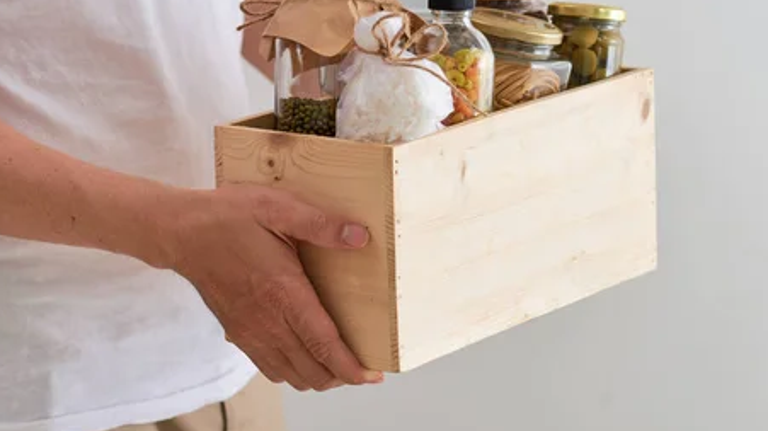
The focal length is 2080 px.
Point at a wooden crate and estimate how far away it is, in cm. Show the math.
Pixel: (472, 217)
Opposite edges: (220, 183), (653, 186)
Span in pixels = √((653 - 220)² + (186 - 183)²) = 433 px
True span ≈ 33.4 cm
Depth = focal length × true span / span in pixels = 2080 × 33.4 / 433 = 160.4 cm
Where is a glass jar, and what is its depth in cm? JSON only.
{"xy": [464, 53], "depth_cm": 159.3}
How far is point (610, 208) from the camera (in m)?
1.759
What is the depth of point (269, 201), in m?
1.546
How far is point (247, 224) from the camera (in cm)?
154.9
